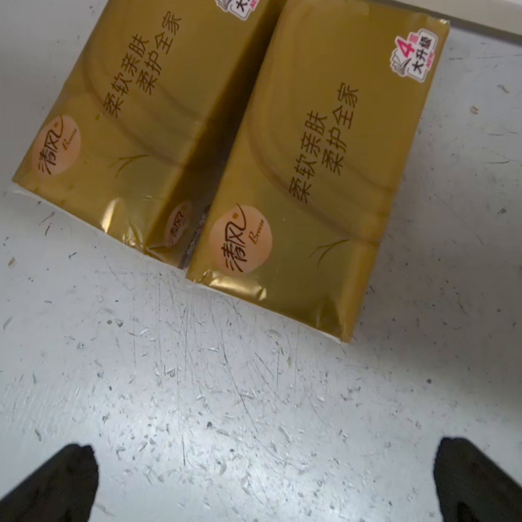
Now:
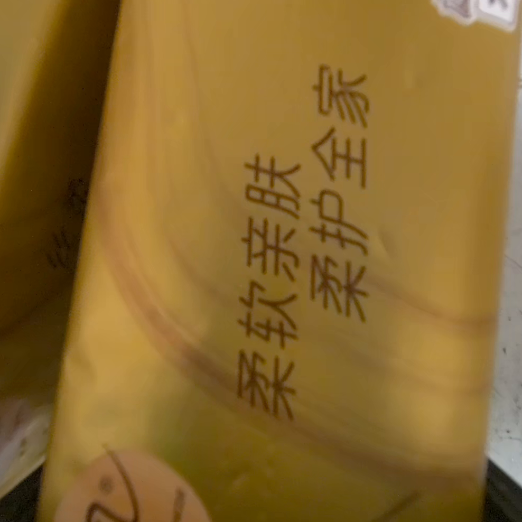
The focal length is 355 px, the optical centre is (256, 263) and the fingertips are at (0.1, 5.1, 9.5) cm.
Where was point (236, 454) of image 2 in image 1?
[285, 211]
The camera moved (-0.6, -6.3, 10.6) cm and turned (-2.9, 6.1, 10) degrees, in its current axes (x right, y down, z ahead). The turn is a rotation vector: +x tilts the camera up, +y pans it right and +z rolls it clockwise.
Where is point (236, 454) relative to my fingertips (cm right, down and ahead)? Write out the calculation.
Same point in image 1: (285, 211)
Lens distortion: small
Corrected for the turn = (285, 211) rotated by (2.9, -6.1, -10) degrees = (236, 192)
Parallax in y = 192 - 454 = -262 px
Pixels from centre = 192 - 263 = -71 px
Depth = (focal length * move down - pixels from centre * move ahead) / parallax = (355 * (-6.3) - (-71) * 10.6) / (-262) = (-2236.5 - (-752.6)) / (-262) = -1483.9 / (-262) = 5.7 cm
Right of the camera: about -0.3 cm
Down from the camera: about 2.9 cm
From the fingertips = (right, down, depth) - fingertips = (-0.3, 2.9, 5.7) - (0.1, 5.1, 9.5) = (-0.4, -2.2, -3.8) cm
Between the fingers? no
